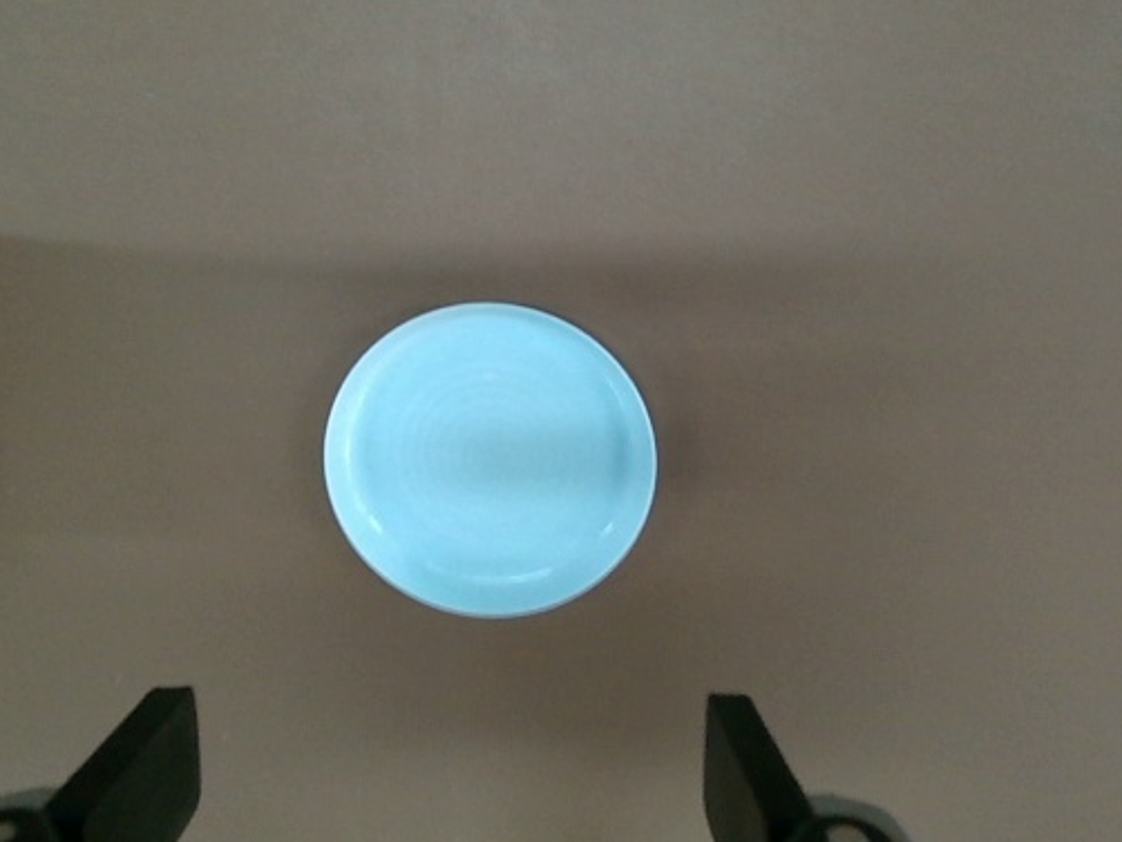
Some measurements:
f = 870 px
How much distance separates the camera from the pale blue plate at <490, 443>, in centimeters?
49.4

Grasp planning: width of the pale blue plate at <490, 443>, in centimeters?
18.5

